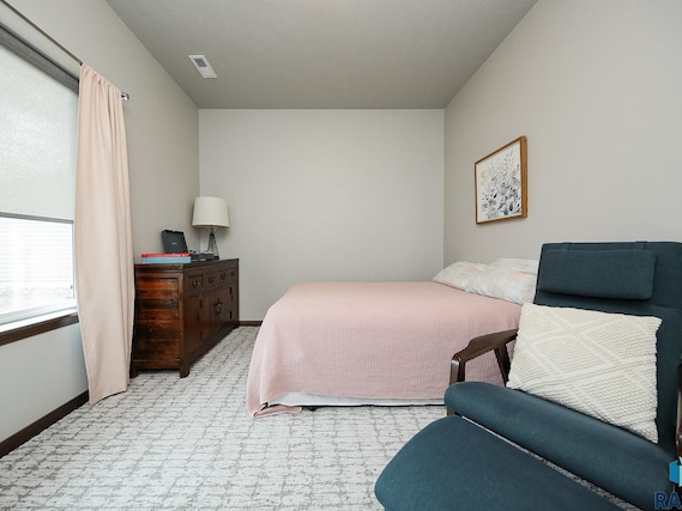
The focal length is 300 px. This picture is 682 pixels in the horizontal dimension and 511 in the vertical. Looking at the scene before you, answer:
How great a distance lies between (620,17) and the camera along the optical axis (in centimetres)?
169

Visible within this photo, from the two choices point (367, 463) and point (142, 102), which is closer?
point (367, 463)

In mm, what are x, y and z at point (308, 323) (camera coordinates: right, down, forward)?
(-208, 421, 1838)

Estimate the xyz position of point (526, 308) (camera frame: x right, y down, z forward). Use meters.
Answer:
(0.94, 0.27, 1.58)

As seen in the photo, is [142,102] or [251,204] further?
[251,204]

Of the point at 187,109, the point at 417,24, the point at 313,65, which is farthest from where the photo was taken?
the point at 187,109

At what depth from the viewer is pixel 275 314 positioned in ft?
6.11

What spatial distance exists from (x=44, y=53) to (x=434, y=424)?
2.82 metres

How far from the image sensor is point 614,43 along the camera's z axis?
172 cm

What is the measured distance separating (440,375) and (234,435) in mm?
1249

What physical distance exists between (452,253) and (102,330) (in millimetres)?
3593

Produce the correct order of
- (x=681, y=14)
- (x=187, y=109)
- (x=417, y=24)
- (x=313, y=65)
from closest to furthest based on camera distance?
(x=681, y=14), (x=417, y=24), (x=313, y=65), (x=187, y=109)

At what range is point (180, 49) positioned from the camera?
264 cm

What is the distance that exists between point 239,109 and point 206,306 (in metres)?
2.62

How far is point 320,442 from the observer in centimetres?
159

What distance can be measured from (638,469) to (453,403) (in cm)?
53

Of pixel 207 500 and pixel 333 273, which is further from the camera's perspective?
pixel 333 273

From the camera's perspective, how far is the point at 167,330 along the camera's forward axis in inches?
91.1

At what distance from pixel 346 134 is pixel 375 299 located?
2.54 meters

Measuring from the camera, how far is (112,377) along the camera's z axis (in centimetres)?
200

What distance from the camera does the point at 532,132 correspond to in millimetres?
2386

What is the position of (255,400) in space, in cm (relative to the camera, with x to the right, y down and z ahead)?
(-54, 90, 182)

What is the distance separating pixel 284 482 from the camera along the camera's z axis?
131 cm
